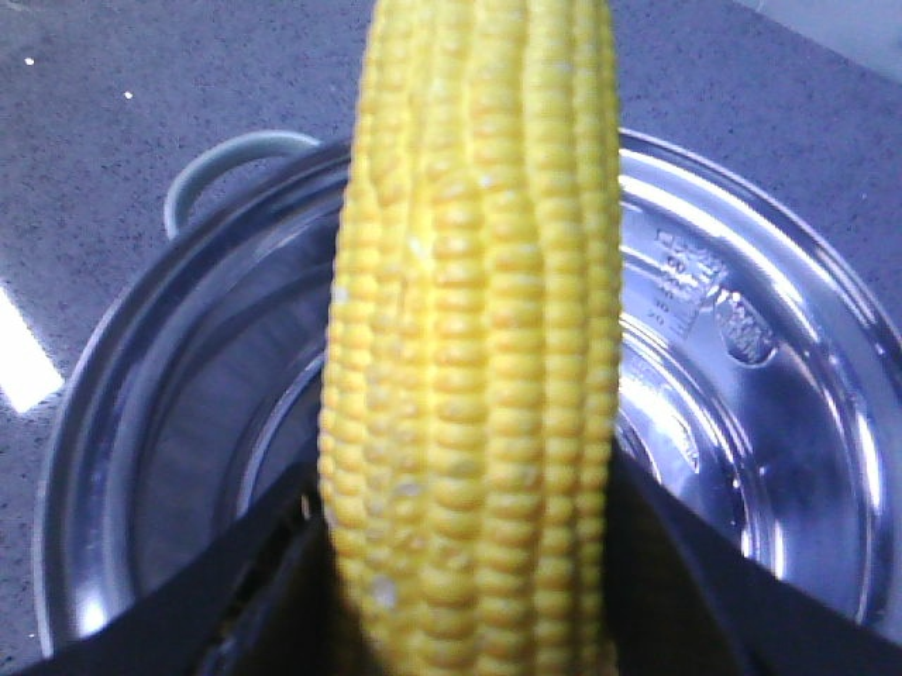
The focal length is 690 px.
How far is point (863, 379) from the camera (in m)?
0.20
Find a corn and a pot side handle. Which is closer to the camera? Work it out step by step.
Corn: pixel (472, 352), depth ≈ 9.6 cm
Pot side handle: pixel (226, 162), depth ≈ 26.8 cm
Depths: 9.6 < 26.8
Answer: corn
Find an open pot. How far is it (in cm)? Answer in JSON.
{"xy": [127, 395], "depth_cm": 20.7}
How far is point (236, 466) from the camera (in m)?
0.25
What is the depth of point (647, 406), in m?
0.27
